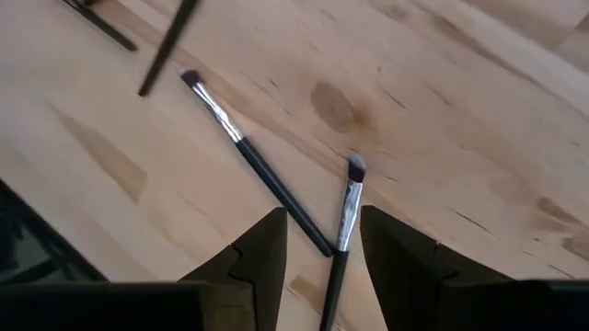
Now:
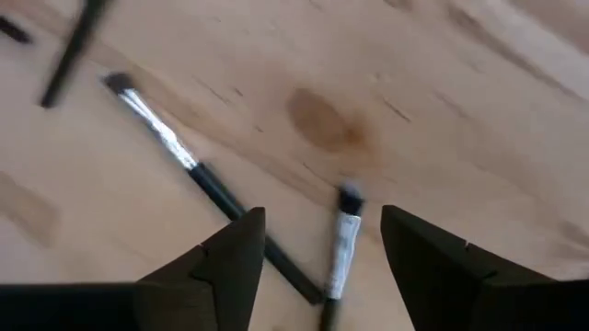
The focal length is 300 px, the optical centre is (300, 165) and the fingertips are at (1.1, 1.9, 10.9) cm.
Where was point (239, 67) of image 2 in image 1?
[276, 65]
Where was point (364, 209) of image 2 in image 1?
[367, 178]
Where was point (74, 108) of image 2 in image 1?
[161, 98]
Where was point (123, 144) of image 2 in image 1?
[192, 124]
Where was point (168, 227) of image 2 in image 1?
[221, 189]
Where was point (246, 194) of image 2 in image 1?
[277, 163]
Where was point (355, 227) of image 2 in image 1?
[358, 192]
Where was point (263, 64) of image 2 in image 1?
[294, 63]
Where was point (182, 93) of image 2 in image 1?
[235, 85]
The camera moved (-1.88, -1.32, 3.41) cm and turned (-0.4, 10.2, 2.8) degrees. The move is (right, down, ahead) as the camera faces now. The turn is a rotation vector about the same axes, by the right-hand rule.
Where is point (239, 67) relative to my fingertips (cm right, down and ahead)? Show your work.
In image 1: (276, 65)
Lens distortion: small
Corrected for the turn = (276, 65) rotated by (0.4, -10.2, -2.8) degrees = (216, 62)
Shift in x = 216 - 239 = -23 px
Pixels from centre = 216 - 300 = -84 px
Depth = (focal length * move right - pixels from centre * move ahead) / shift = (300 * (-1.88) - (-84) * 3.41) / (-23) = (-564 - (-286.44)) / (-23) = -277.56 / (-23) = 12.1 cm
Right of the camera = (x - centre x) * depth / focal length = (239 - 300) * 12.1 / 300 = -2.5 cm
Down from the camera = (y - centre y) * depth / focal length = (67 - 165) * 12.1 / 300 = -4.0 cm
From the fingertips = (right, down, depth) - fingertips = (-2.5, -4.0, 12.1) - (1.1, 1.9, 10.9) = (-3.6, -5.9, 1.2) cm
If I closed now, would that point be between the fingertips? no
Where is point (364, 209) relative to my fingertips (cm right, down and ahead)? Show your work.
In image 1: (367, 178)
Lens distortion: small
Corrected for the turn = (367, 178) rotated by (0.4, -10.2, -2.8) degrees = (313, 174)
Shift in x = 313 - 364 = -51 px
Pixels from centre = 313 - 300 = 13 px
Depth = (focal length * move right - pixels from centre * move ahead) / shift = (300 * (-1.88) - 13 * 3.41) / (-51) = (-564 - 44.33) / (-51) = -608.33 / (-51) = 11.9 cm
Right of the camera = (x - centre x) * depth / focal length = (364 - 300) * 11.9 / 300 = 2.5 cm
Down from the camera = (y - centre y) * depth / focal length = (209 - 165) * 11.9 / 300 = 1.7 cm
From the fingertips = (right, down, depth) - fingertips = (2.5, 1.7, 11.9) - (1.1, 1.9, 10.9) = (1.4, -0.2, 1.0) cm
If I closed now, would that point be between the fingertips? maybe
